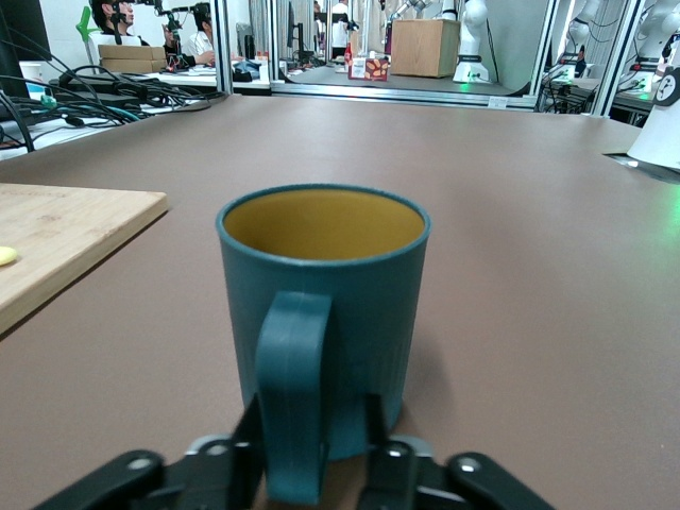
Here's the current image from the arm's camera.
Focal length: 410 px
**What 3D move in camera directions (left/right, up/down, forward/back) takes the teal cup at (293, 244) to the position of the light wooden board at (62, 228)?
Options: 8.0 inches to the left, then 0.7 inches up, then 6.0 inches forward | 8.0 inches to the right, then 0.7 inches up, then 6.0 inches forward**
8.0 inches to the left, then 0.7 inches up, then 6.0 inches forward

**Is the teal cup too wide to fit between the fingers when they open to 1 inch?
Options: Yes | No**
Yes

